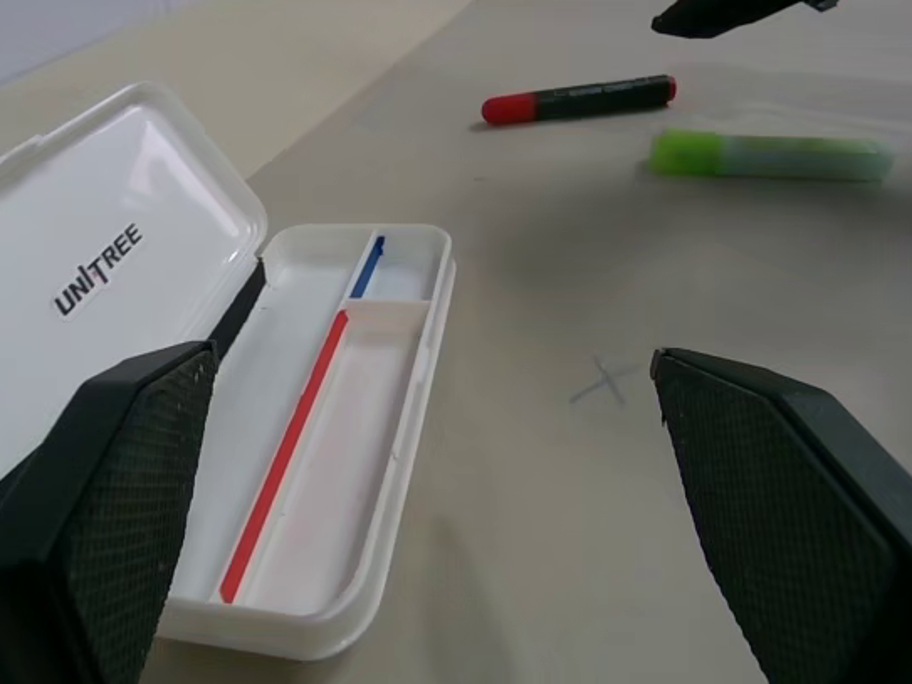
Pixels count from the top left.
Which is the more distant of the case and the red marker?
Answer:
The red marker.
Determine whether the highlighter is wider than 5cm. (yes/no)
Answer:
No.
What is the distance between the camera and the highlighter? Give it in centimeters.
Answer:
34.1cm.
